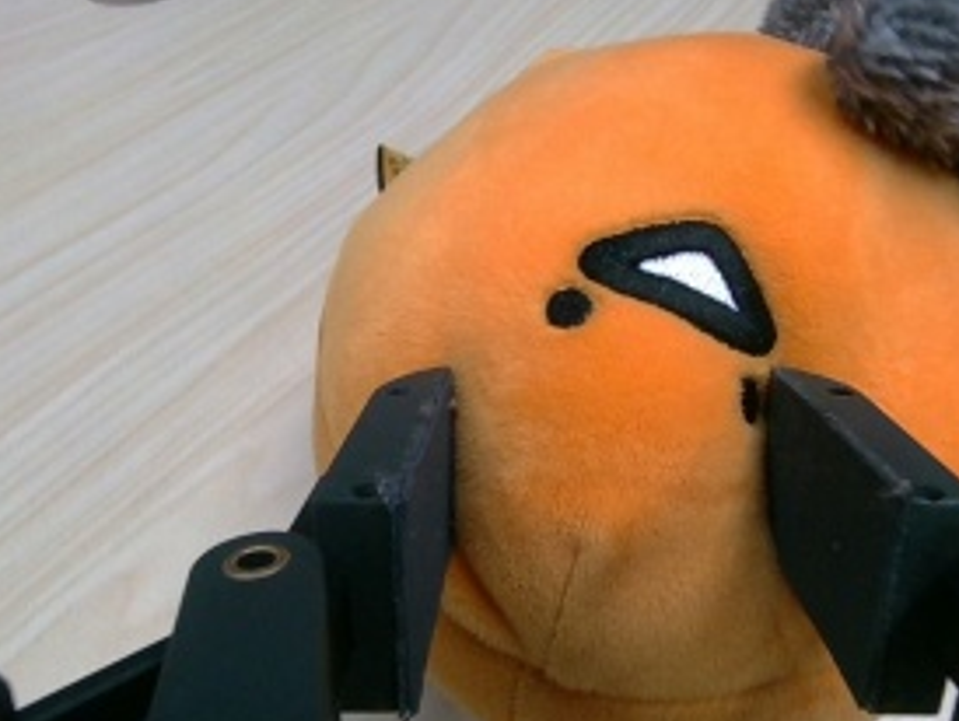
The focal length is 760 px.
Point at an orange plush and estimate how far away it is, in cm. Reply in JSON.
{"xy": [652, 236], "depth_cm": 10.1}
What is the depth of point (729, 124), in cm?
11.9
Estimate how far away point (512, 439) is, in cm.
9.6
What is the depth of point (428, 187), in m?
0.118
